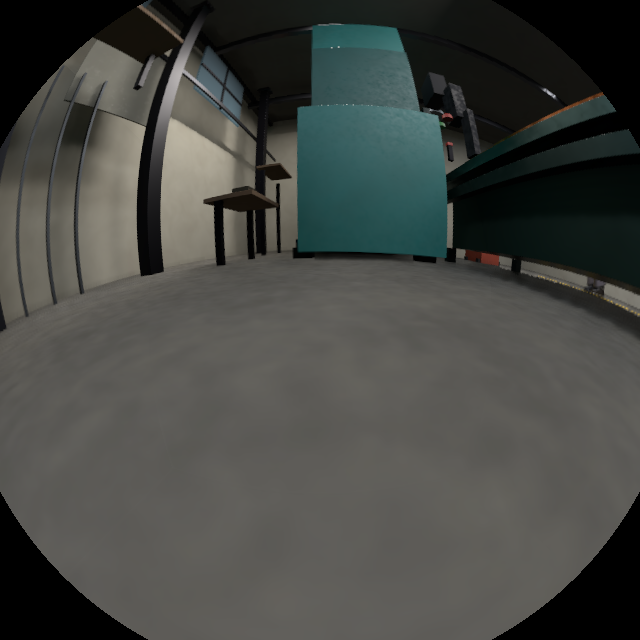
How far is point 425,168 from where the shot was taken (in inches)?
42.50

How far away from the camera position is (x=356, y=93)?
1.029m

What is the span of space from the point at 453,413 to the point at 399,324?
0.152 m

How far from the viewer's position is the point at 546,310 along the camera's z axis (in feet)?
1.021

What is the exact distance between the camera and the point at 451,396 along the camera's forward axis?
12.1 cm

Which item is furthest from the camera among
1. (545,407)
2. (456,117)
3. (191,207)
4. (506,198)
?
(191,207)

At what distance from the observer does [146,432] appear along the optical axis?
0.283ft

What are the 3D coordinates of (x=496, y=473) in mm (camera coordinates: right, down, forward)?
(83, 72, 60)

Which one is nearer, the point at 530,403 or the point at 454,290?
the point at 530,403

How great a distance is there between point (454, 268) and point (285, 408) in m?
1.324

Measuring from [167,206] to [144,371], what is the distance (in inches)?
105.01

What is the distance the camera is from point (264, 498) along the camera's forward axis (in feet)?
0.214

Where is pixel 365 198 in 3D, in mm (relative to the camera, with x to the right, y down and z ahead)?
(285, -762, 1208)

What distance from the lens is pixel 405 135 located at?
1.011 m

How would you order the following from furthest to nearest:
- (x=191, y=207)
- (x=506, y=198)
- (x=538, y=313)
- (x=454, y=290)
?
(x=191, y=207)
(x=506, y=198)
(x=454, y=290)
(x=538, y=313)

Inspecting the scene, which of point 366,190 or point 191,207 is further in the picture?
point 191,207

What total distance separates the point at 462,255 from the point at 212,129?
5.830m

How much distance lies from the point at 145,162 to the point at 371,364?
1920mm

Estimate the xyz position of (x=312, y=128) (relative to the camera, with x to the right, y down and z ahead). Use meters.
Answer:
(-0.050, -1.275, 1.064)

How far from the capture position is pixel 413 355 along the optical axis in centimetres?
17.7

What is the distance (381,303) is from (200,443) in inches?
12.15

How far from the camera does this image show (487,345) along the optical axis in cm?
18.4

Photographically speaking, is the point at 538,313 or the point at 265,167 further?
the point at 265,167
